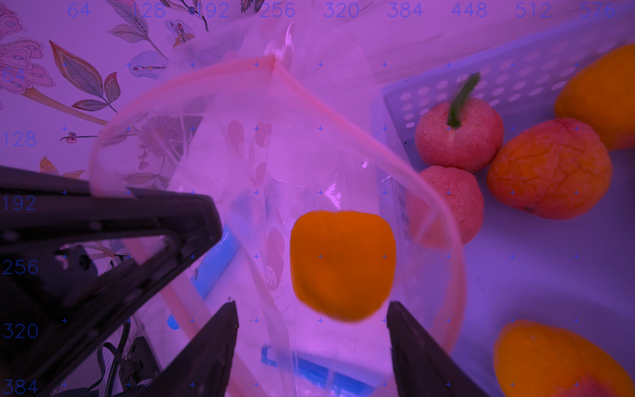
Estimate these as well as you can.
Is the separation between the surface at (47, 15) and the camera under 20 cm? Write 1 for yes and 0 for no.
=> 0
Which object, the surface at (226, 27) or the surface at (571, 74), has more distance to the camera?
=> surface at (226, 27)
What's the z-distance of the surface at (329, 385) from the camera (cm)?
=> 23.1
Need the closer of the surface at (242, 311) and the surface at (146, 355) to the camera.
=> surface at (242, 311)
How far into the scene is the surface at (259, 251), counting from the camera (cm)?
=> 32.0
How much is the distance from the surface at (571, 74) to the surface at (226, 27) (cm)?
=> 58.6
